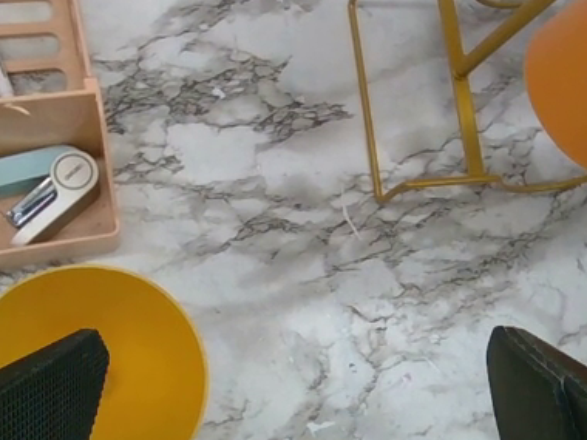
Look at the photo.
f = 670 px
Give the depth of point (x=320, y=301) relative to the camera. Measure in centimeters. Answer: 42.8 cm.
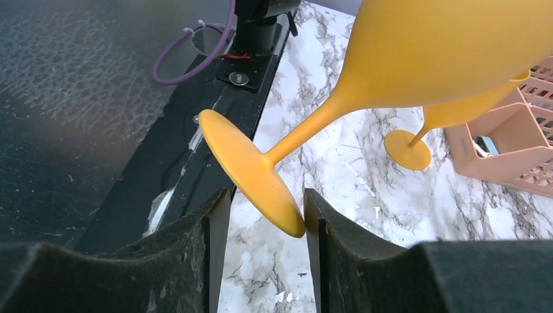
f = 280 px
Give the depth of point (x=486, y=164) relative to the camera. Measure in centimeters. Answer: 39.4 cm.
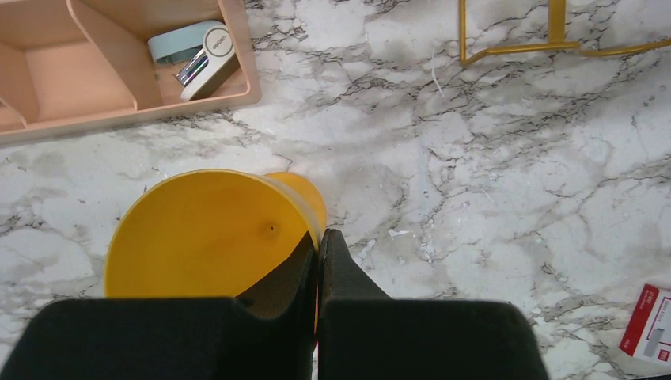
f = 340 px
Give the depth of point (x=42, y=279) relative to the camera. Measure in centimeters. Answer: 30.0 cm.
